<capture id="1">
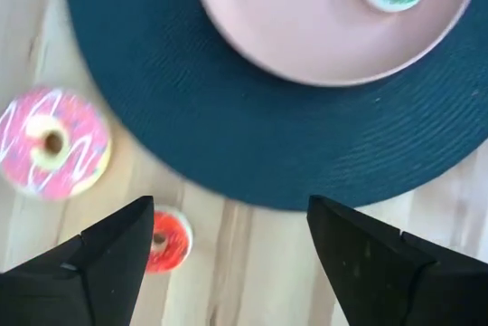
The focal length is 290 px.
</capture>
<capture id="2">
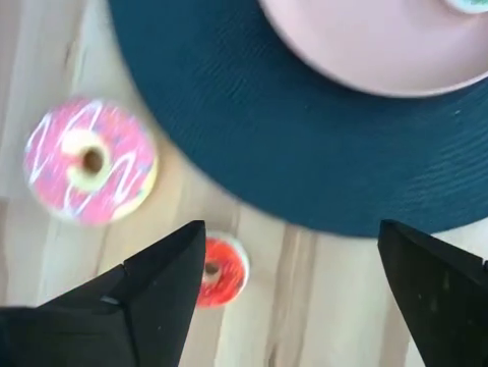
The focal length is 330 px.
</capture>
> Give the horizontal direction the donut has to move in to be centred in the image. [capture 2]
right
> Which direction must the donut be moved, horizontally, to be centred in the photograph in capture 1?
right
